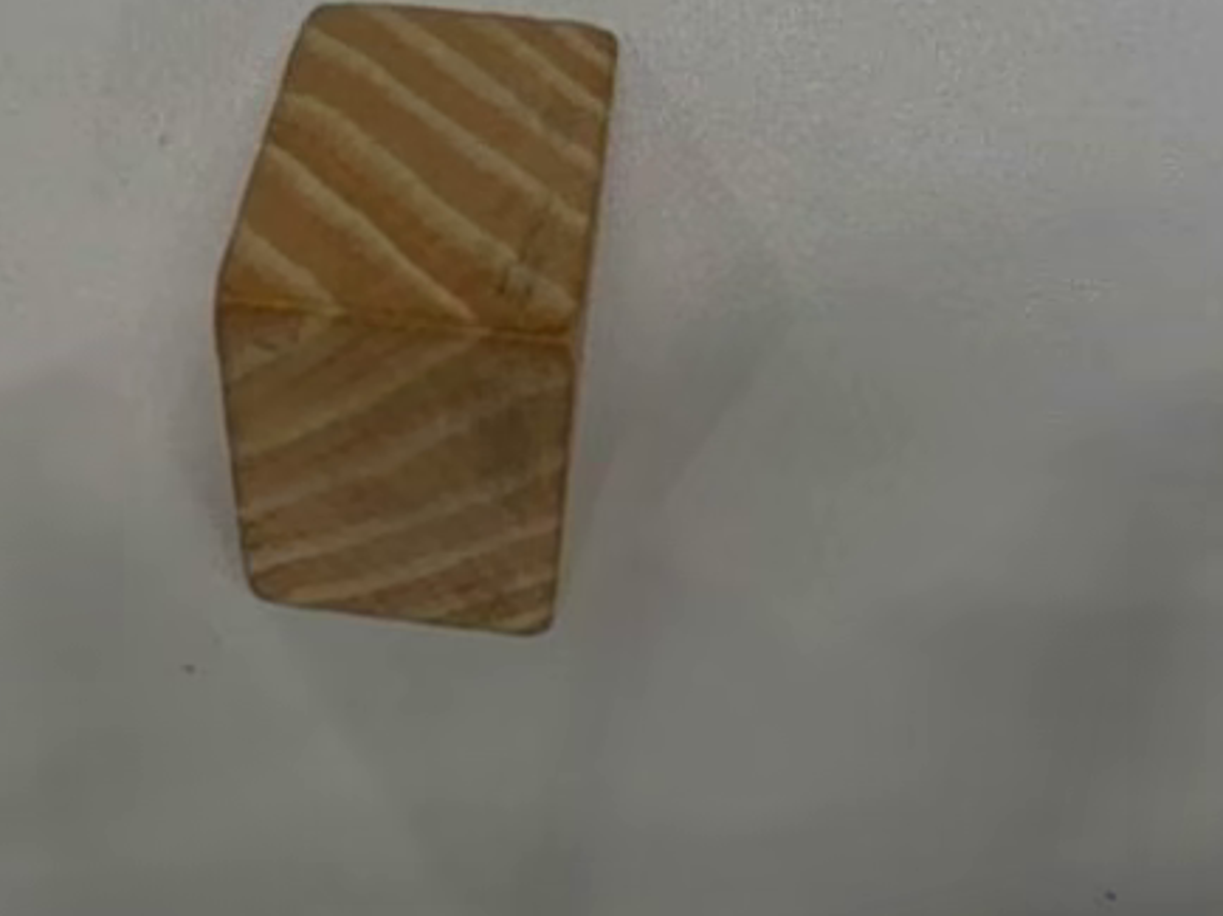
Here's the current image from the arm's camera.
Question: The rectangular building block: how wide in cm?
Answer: 2.5 cm

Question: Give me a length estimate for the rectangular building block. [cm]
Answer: 4.7 cm

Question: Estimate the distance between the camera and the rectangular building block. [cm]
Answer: 12.7 cm

